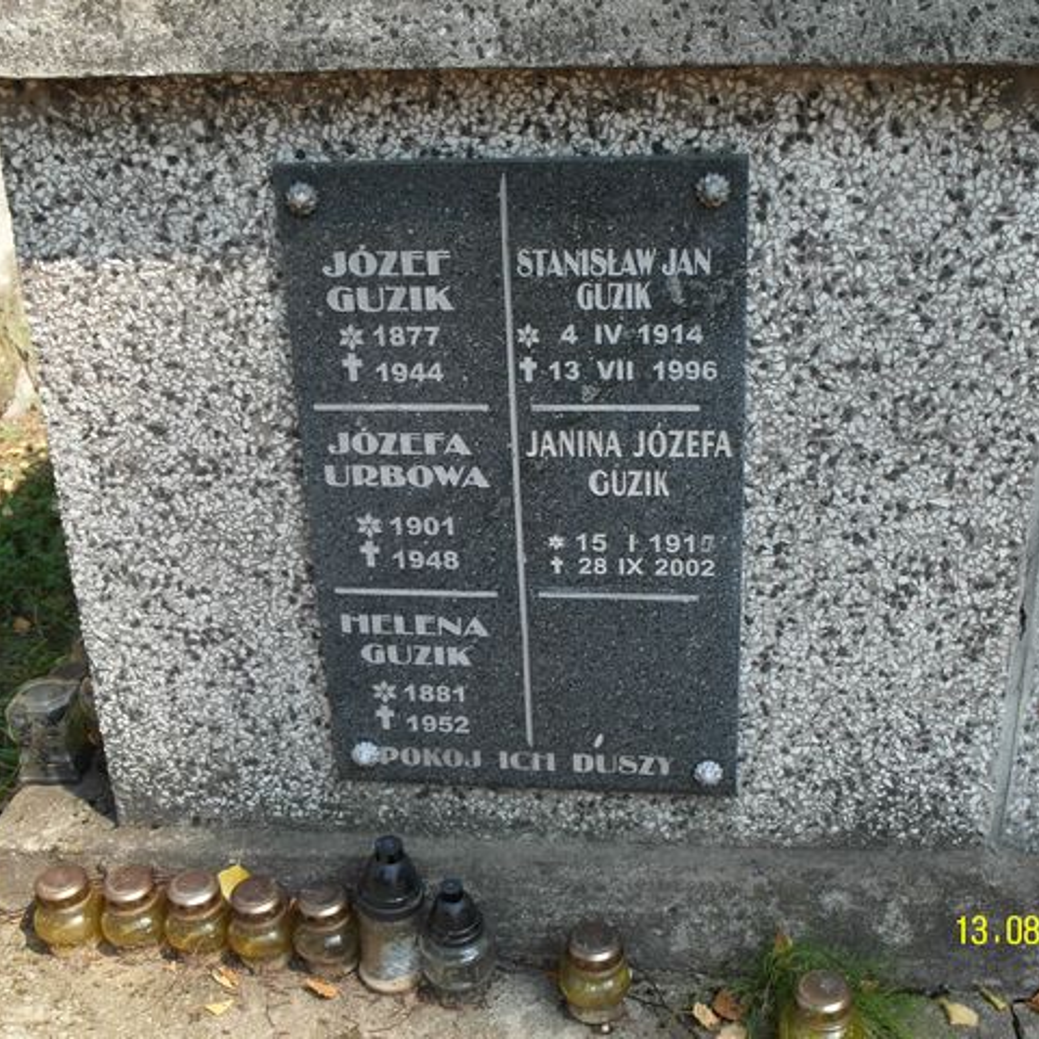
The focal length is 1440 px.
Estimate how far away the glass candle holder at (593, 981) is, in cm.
143.2
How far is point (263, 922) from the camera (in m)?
1.476
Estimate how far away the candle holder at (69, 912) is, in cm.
152.2
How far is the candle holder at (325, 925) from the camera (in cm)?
149.8
